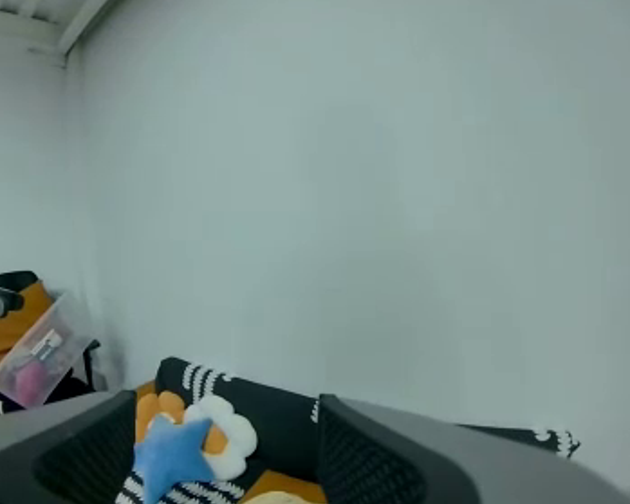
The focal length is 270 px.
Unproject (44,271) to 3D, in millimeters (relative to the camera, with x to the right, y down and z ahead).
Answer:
(-1622, 110, 1122)

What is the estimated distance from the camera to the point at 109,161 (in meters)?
1.212

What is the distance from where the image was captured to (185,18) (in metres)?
0.939

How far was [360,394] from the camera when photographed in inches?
32.74

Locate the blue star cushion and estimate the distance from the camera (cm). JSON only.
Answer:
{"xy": [174, 452], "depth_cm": 70.1}

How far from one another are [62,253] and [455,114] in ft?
6.803

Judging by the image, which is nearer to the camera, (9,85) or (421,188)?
(421,188)

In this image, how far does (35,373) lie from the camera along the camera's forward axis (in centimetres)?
73.8

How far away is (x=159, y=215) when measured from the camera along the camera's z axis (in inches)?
42.92

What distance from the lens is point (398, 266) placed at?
76.8 centimetres

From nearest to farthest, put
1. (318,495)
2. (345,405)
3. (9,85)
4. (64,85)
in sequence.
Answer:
(345,405)
(318,495)
(9,85)
(64,85)

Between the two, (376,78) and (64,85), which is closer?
(376,78)

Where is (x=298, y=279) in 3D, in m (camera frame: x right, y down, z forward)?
(-0.050, 0.086, 0.877)

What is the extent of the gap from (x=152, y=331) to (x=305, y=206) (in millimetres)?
1035

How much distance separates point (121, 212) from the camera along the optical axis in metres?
1.195

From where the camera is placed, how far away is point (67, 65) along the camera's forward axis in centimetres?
123.8

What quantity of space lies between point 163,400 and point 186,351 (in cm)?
25.5

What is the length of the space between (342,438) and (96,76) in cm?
215.8
